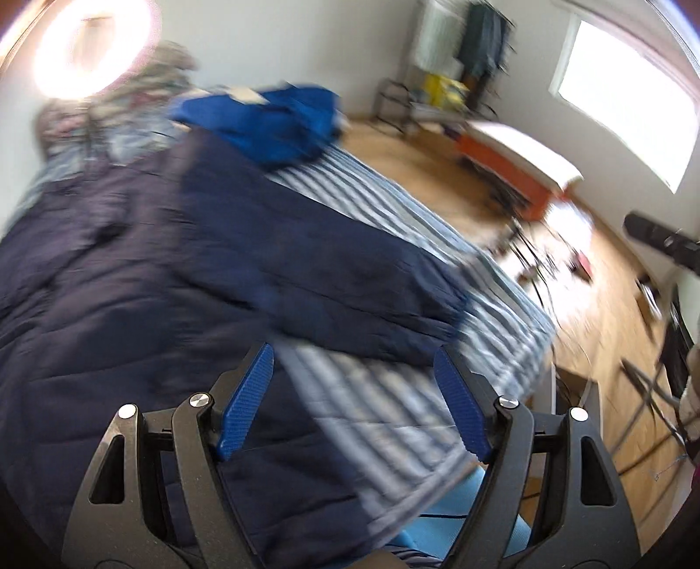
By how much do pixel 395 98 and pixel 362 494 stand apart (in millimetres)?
2082

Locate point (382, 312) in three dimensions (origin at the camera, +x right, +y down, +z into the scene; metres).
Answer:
(0.033, 0.038, 0.277)

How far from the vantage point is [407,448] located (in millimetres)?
198

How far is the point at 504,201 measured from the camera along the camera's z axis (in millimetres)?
1321

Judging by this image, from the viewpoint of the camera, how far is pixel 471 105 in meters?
1.854

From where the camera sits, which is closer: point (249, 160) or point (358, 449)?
point (358, 449)

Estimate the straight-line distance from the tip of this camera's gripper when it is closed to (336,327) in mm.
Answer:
134

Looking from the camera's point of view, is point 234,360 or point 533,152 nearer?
point 234,360

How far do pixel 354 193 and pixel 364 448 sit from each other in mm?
391

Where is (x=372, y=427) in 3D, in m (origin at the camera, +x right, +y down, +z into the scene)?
(0.019, 0.132, 0.208)

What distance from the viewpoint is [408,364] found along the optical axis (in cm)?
25.8

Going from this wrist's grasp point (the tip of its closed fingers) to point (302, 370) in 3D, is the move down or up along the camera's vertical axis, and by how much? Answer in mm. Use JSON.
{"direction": "down", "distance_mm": 52}

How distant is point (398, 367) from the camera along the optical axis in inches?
9.98

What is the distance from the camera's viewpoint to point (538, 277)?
3.377 ft

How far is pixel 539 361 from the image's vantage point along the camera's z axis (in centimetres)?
28.2

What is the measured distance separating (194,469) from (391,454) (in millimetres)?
198

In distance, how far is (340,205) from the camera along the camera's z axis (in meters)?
0.418

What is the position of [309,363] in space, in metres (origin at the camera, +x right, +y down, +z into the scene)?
(-0.038, 0.082, 0.240)

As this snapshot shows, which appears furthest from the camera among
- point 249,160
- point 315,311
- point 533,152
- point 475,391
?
point 533,152

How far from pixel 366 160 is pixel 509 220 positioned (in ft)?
2.731

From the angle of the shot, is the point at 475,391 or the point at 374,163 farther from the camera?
the point at 374,163

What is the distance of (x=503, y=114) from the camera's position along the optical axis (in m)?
2.081

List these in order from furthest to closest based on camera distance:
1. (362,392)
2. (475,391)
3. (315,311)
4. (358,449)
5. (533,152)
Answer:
(533,152)
(315,311)
(362,392)
(358,449)
(475,391)

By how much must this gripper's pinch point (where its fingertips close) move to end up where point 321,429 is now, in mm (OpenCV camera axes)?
(-24, 94, 68)

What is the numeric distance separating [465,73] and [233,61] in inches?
66.21

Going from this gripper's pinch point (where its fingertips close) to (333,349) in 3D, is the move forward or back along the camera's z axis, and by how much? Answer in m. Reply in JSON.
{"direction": "forward", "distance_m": 0.123}

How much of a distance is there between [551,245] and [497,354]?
1366 millimetres
